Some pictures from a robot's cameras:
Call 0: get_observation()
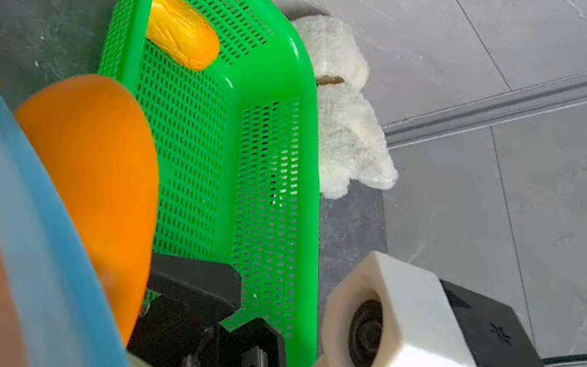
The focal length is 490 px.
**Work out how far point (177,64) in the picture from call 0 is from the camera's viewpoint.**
The camera is separated from point (177,64) in the picture from call 0 by 51.5 centimeters.

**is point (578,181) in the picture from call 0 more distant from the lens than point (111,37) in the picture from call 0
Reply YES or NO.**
YES.

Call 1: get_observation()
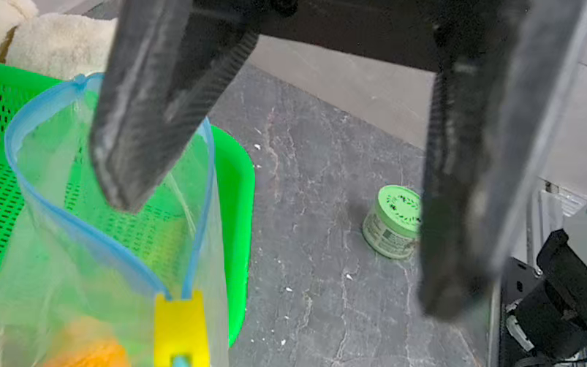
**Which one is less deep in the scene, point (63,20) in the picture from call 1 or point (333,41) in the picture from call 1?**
Of point (63,20) in the picture from call 1 and point (333,41) in the picture from call 1, the shallower in depth is point (333,41) in the picture from call 1.

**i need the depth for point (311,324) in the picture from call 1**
The estimated depth of point (311,324) in the picture from call 1 from the camera is 52.7 centimeters.

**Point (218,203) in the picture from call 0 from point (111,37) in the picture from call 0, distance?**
The direct distance between point (218,203) in the picture from call 0 and point (111,37) in the picture from call 0 works out to 20.6 centimeters.

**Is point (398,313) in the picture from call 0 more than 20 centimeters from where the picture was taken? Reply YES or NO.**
NO.

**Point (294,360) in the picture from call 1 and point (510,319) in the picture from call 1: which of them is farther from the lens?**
Out of point (294,360) in the picture from call 1 and point (510,319) in the picture from call 1, the one further from the camera is point (510,319) in the picture from call 1.

